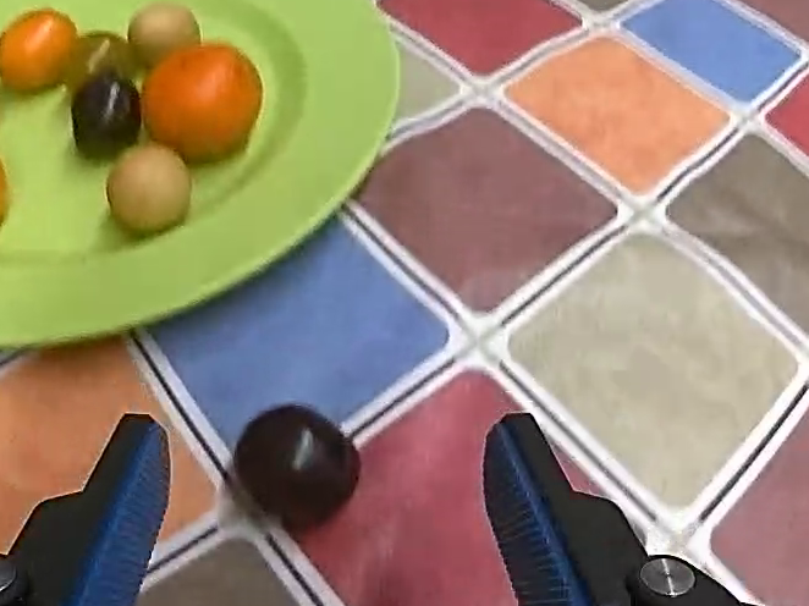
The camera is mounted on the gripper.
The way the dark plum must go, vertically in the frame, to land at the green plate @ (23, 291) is up.
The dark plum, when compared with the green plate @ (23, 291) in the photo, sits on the right.
